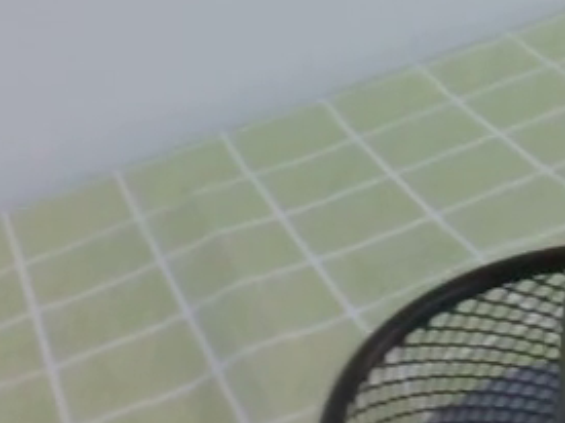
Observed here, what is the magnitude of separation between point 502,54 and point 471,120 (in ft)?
0.209

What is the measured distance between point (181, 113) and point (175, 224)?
0.080 m

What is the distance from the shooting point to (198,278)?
454 millimetres

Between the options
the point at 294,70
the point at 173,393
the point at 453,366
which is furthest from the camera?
the point at 294,70

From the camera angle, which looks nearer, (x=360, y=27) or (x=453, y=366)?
(x=453, y=366)

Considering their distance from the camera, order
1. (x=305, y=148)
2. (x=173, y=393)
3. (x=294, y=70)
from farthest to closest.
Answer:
1. (x=294, y=70)
2. (x=305, y=148)
3. (x=173, y=393)

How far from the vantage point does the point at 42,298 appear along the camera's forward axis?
1.537 feet

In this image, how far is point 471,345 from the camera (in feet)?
0.764

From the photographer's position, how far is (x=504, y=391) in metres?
0.234

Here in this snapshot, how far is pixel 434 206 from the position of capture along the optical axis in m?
0.456

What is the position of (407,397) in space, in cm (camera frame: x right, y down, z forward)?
(2.2, 3.3, 22.4)

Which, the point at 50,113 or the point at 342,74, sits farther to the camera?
the point at 342,74

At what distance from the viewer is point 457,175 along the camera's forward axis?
1.546ft

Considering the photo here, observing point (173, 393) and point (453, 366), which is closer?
point (453, 366)

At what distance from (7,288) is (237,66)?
0.470ft

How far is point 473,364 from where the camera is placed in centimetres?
23.3

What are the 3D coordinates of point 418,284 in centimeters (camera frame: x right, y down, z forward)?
(4.5, 2.4, 41.4)

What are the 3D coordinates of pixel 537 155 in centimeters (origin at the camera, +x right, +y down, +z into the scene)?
(9.7, -2.1, 47.0)

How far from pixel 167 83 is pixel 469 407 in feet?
1.117

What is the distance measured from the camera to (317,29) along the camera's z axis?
1.837 feet

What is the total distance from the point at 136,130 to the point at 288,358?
187mm

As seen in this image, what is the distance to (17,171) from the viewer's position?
54.3cm

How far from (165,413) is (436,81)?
0.224m
